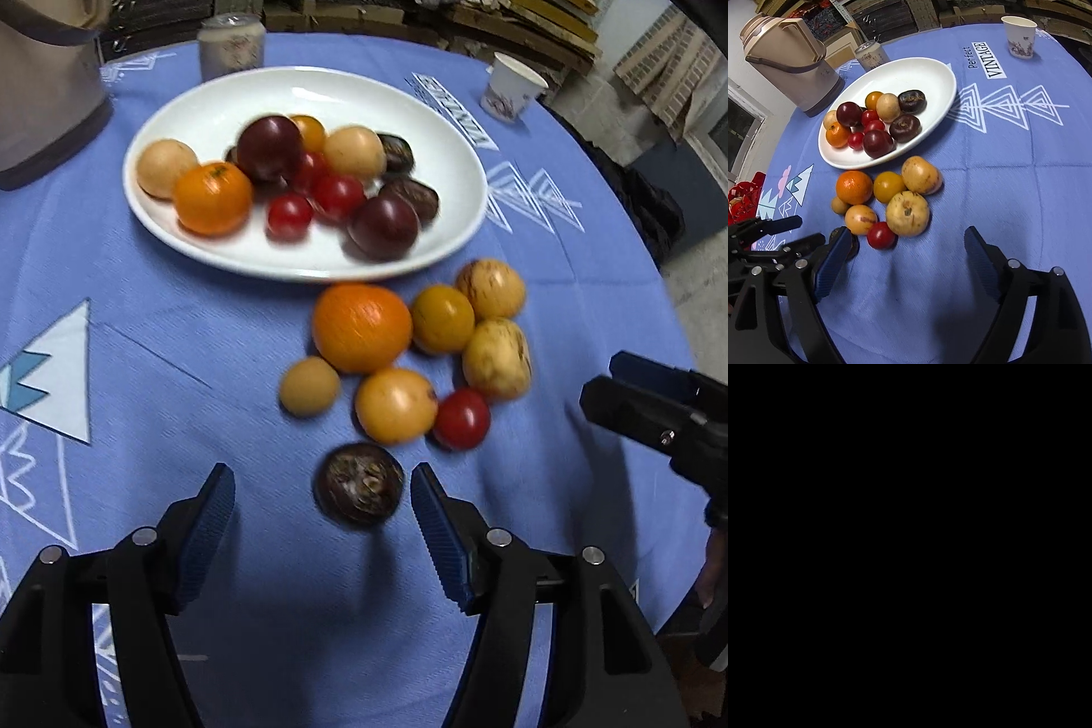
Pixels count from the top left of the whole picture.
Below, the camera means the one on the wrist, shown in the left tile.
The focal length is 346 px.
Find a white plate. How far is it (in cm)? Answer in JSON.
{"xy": [456, 169], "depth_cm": 21.9}
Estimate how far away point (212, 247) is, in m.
0.180
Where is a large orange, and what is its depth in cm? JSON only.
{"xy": [361, 328], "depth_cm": 14.7}
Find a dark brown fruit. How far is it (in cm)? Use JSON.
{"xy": [360, 490], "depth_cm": 14.9}
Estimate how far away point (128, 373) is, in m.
0.171
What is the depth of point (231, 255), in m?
0.182
